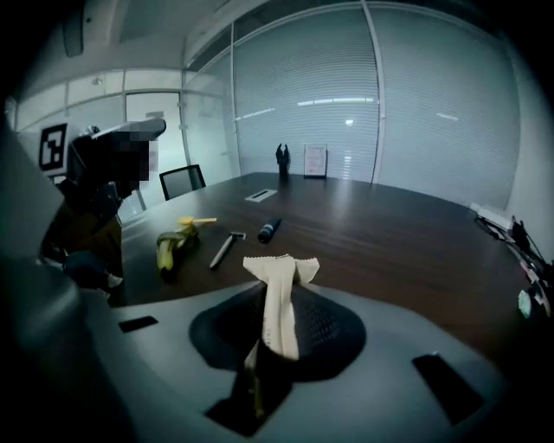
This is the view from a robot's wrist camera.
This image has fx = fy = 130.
Distance of the banana peel at pixel (172, 247) from the lens in cm? Return JSON.
Answer:
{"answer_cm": 25.4}
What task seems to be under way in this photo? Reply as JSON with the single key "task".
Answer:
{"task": "clearing items off a table"}
Looking at this photo, is the surface at (376, 222) or the surface at (297, 189) farther from where the picture was taken? Return JSON.
Answer:
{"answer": "surface at (297, 189)"}
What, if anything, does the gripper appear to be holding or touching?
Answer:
The gripper appears to be holding a crumpled beige strip that looks like a paper wrapper.
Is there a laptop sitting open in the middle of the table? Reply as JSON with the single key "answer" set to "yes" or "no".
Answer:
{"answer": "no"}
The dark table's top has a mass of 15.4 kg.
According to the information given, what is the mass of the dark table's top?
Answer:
The dark table's top has a mass of 15.4 kg.
